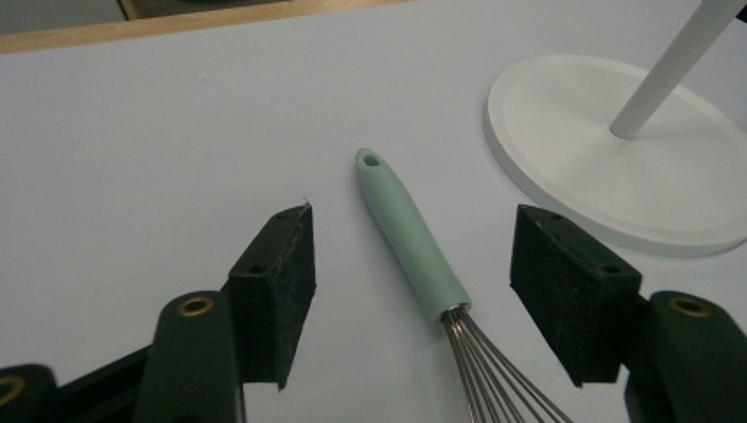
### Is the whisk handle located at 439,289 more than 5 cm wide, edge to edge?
no

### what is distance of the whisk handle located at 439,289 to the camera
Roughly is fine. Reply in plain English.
The whisk handle located at 439,289 sits 18 cm from the camera.

